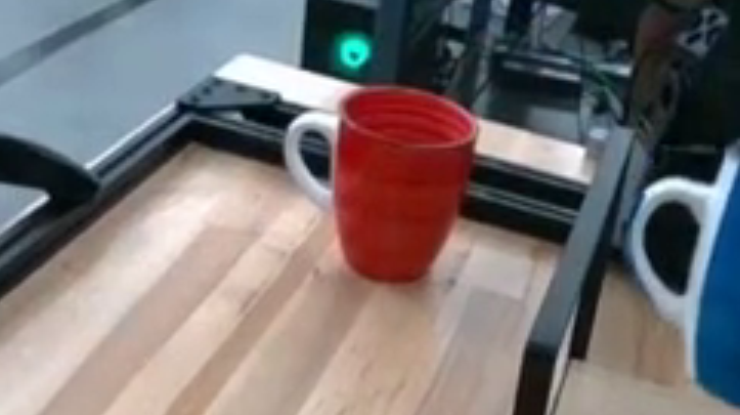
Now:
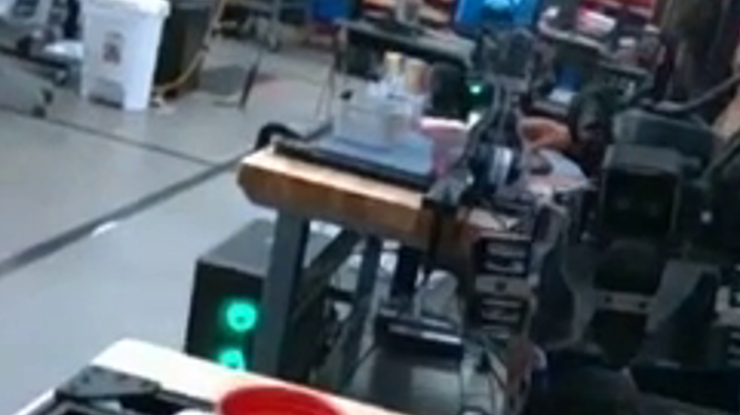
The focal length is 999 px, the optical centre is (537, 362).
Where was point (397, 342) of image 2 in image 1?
[512, 80]
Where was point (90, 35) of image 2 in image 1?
out of view
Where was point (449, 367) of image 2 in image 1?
[566, 106]
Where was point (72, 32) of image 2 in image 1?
out of view
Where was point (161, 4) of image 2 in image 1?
out of view
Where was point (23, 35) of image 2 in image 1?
out of view
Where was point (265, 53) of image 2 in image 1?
out of view
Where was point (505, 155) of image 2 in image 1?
out of view
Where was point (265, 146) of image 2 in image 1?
out of view
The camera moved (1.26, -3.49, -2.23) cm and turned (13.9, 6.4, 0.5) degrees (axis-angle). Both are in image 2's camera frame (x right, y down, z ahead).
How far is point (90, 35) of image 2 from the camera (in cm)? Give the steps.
Same point in image 1: out of view, so can't triangulate
Estimated depth ≈ 529.4 cm
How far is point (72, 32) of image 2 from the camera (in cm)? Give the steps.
Same point in image 1: out of view, so can't triangulate
Estimated depth ≈ 543.0 cm
